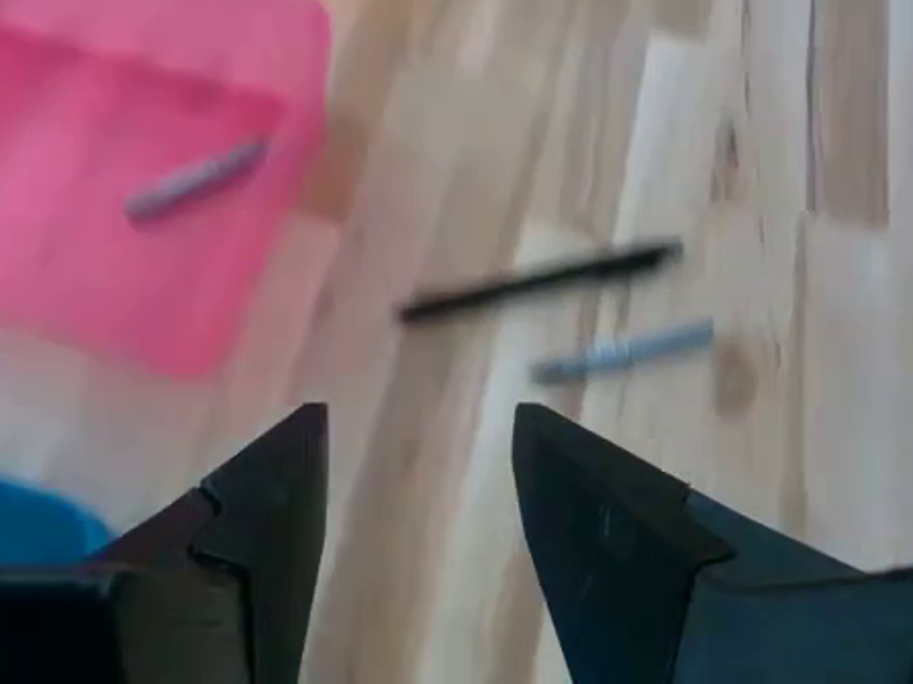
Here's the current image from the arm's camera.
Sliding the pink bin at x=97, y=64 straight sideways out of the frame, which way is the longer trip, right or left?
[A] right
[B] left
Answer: [A]
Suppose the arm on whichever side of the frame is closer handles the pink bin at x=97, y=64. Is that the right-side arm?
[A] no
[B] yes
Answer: [A]
